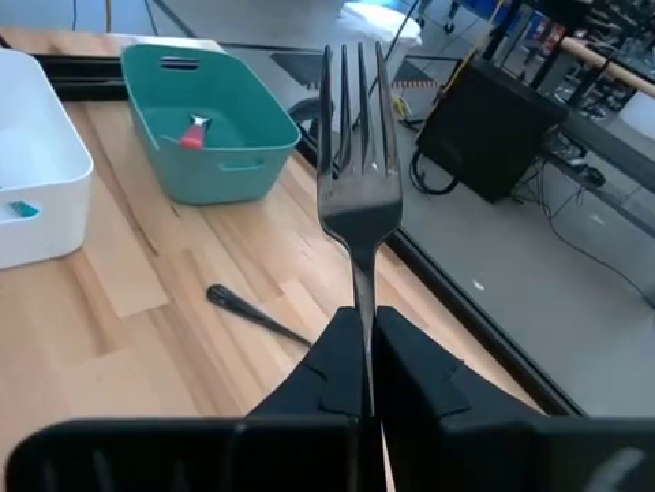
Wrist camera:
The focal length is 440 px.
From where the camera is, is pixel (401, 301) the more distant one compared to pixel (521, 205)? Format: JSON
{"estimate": false}
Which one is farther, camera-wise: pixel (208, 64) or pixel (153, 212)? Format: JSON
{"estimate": "pixel (208, 64)"}
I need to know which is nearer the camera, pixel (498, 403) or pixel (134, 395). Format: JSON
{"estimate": "pixel (498, 403)"}
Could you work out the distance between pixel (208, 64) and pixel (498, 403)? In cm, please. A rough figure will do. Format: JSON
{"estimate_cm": 57}
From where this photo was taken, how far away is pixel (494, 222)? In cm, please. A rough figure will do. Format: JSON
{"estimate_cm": 235}
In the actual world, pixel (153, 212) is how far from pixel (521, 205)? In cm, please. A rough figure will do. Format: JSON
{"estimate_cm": 252}
